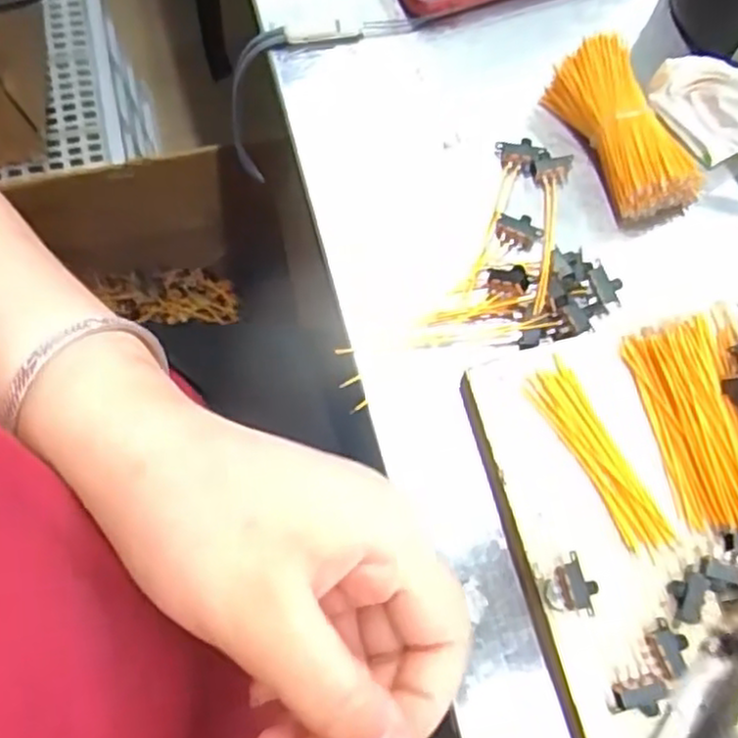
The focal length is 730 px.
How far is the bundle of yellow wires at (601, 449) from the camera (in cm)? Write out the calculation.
Edge pixels: (539, 370), (658, 548)
Real span ≈ 8.1 cm
Apparent span = √((658 - 539)² + (548 - 370)²) = 214 px
Distance from the camera = focal length · real span / apparent span = 730 · 8.1 / 214 = 27.6 cm
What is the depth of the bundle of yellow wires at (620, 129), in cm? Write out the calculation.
Edge pixels: (572, 52), (668, 214)
Real span ≈ 8.4 cm
Apparent span = √((668 - 572)² + (214 - 52)²) = 188 px
Distance from the camera = focal length · real span / apparent span = 730 · 8.4 / 188 = 32.6 cm
